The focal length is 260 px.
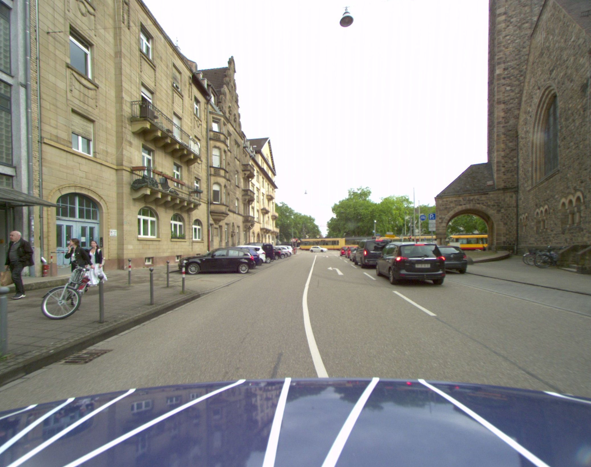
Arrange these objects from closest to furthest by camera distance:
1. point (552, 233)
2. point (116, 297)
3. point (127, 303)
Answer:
1. point (127, 303)
2. point (116, 297)
3. point (552, 233)

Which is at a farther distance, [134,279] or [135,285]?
[134,279]

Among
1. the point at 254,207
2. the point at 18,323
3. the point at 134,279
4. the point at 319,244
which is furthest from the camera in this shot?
the point at 319,244

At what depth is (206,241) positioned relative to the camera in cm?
2423

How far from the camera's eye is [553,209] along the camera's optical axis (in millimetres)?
17943

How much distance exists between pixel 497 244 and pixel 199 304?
30.6m

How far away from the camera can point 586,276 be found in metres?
11.0

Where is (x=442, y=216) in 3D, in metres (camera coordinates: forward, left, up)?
(29.81, -16.41, 1.87)

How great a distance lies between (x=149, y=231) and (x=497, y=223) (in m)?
31.9

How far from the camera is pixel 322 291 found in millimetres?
9522

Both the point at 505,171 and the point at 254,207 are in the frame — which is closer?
the point at 505,171

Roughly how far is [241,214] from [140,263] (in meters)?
20.8

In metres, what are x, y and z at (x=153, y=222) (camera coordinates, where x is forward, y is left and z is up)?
(16.25, 9.08, 0.68)

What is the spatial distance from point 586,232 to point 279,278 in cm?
1562

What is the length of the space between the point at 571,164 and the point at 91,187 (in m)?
25.6

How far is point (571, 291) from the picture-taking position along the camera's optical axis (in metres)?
8.34

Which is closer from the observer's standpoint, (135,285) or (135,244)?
(135,285)

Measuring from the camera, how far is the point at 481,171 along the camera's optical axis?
99.7 ft

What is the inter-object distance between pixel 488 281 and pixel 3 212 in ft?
61.1

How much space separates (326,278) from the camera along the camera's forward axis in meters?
13.2

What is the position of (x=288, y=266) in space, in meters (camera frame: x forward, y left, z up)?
(20.60, 0.64, -2.68)

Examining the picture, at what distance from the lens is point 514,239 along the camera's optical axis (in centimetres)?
2660

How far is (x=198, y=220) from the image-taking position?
75.7ft
